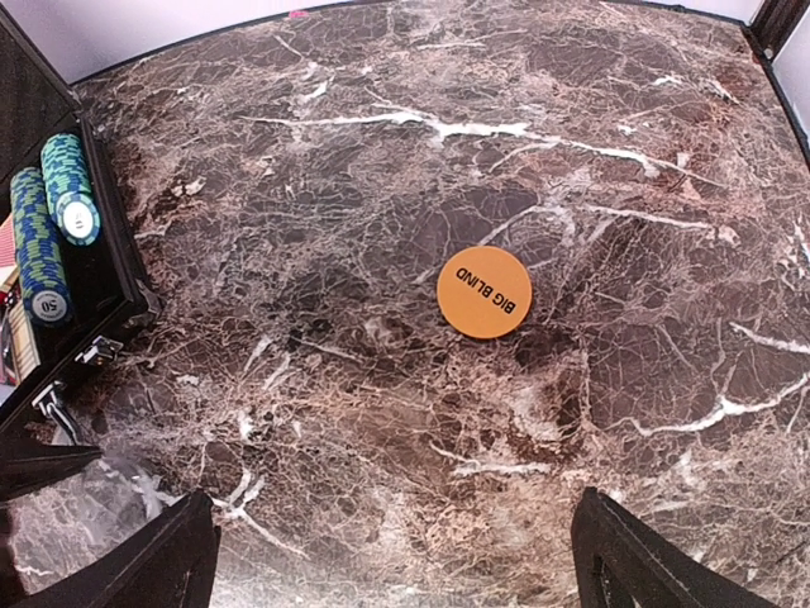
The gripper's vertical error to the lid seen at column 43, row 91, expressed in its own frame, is 0.14 metres up.
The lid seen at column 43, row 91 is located 0.40 metres from the end effector's fingertips.
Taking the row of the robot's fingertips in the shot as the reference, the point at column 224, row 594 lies below it.
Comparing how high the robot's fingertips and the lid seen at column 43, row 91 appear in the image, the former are lower.
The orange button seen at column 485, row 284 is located 0.15 metres from the end effector's fingertips.
